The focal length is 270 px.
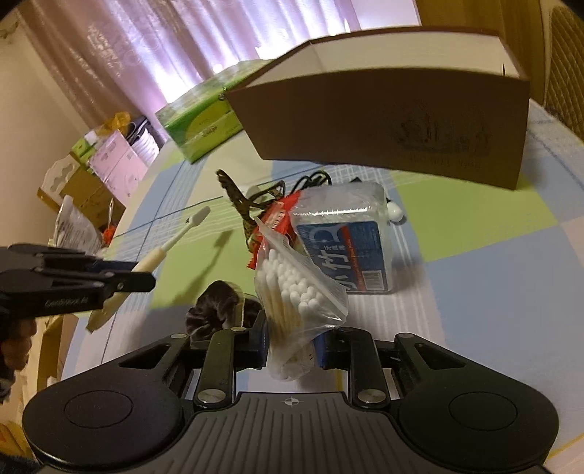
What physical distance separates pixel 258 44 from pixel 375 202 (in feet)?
5.051

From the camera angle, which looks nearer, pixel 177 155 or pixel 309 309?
pixel 309 309

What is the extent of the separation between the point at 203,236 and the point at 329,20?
4.714 feet

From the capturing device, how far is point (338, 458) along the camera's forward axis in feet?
0.127

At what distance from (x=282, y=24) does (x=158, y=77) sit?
76.6 cm

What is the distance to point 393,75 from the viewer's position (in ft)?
0.604

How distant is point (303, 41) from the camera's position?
3.774 ft

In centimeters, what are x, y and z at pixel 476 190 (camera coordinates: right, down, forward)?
(18.2, -6.1, 21.8)

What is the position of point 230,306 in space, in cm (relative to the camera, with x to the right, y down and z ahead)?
(-4.7, 4.0, 19.9)

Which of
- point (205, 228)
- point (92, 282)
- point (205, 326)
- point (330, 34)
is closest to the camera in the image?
point (92, 282)

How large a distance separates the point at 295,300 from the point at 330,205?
6.6cm

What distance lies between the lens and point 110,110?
1.347m

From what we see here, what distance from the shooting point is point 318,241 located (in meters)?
0.167

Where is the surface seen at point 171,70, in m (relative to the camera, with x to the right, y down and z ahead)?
(-0.687, -1.032, 1.182)

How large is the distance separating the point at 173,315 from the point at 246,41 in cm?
150.9

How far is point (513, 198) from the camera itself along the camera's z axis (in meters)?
0.194

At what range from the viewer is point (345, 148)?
0.292m

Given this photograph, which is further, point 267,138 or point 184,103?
point 184,103

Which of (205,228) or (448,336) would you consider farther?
(205,228)

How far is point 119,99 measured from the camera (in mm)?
1295

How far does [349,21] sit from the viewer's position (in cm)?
102.7

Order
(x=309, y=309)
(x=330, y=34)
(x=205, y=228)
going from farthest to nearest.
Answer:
(x=330, y=34) > (x=205, y=228) > (x=309, y=309)

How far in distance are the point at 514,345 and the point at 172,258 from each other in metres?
0.369
